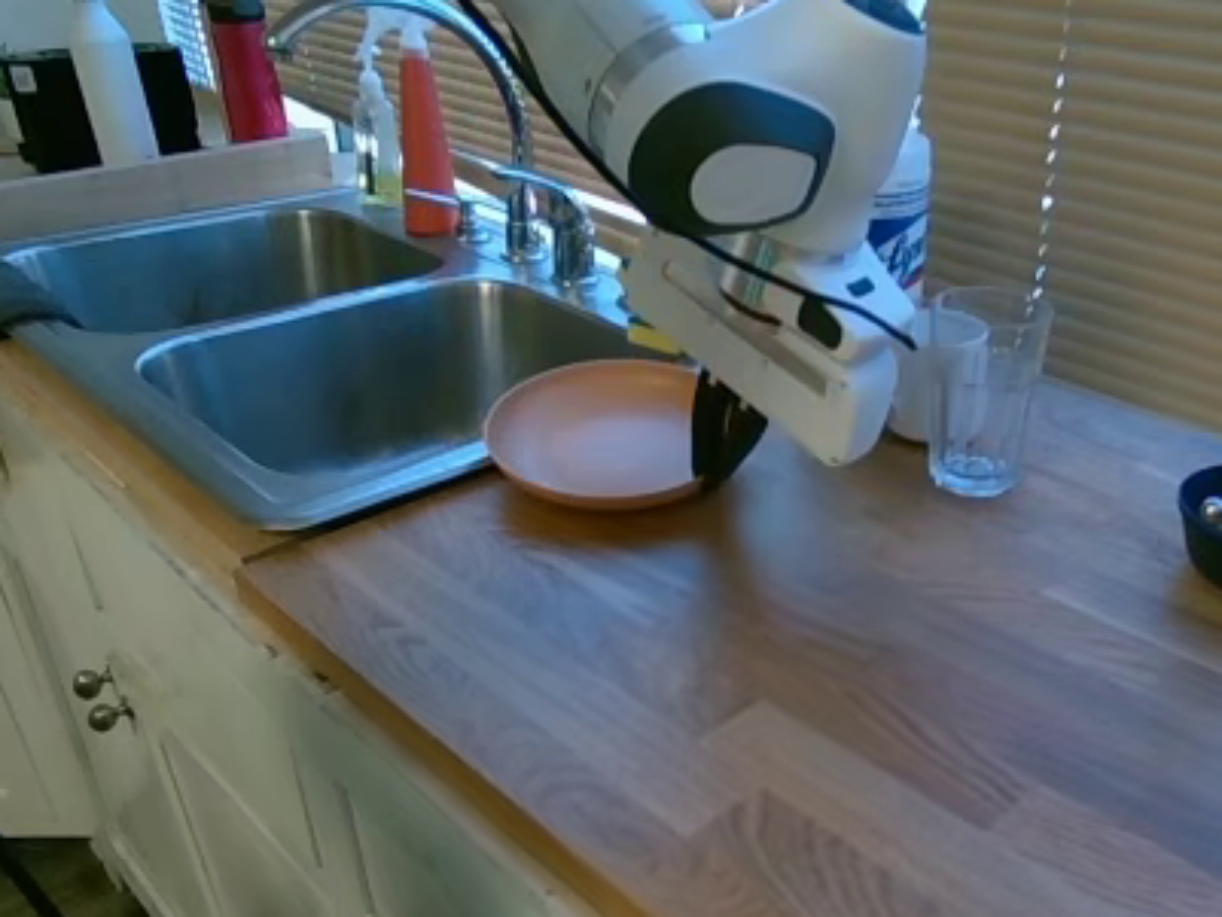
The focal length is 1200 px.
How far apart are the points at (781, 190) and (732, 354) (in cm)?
16.3
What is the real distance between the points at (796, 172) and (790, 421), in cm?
17.9
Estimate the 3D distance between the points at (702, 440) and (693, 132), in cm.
27.7
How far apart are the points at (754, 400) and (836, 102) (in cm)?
20.4
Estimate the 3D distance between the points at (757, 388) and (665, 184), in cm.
19.2
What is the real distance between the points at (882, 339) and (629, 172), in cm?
17.7
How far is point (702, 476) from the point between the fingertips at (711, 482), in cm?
1.5
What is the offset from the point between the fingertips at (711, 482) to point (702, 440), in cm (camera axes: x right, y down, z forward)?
-0.5, -2.6, -3.0
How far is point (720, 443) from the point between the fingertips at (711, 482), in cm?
4.8
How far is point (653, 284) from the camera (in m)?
0.769
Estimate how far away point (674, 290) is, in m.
0.759
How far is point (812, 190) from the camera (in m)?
0.609
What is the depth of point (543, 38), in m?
0.613
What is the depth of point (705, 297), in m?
0.747
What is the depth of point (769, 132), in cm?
56.8
